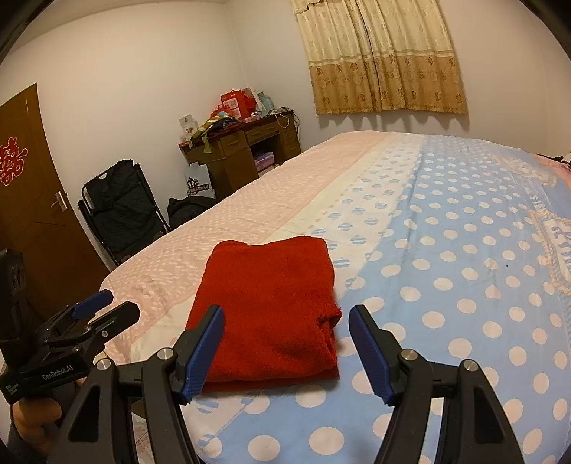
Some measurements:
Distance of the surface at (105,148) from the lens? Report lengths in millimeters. around 1320 mm
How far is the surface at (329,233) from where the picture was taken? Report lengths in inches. around 17.3 in
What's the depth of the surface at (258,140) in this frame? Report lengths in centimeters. around 200.6 cm
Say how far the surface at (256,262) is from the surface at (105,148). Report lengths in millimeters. around 1886 mm
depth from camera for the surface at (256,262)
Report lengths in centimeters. around 30.4 cm
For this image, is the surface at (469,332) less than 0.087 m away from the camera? no
